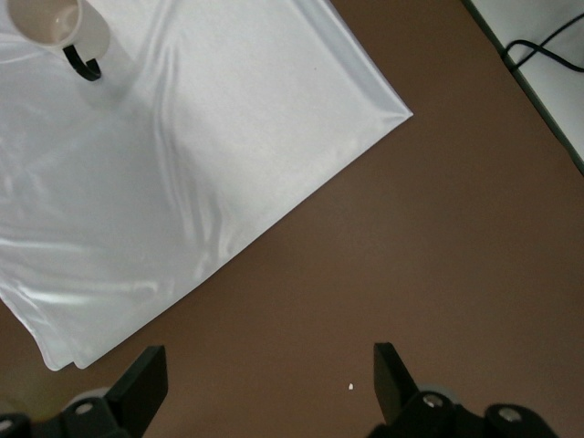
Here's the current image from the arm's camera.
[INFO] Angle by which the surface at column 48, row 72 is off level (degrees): 1
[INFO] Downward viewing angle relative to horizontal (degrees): 85
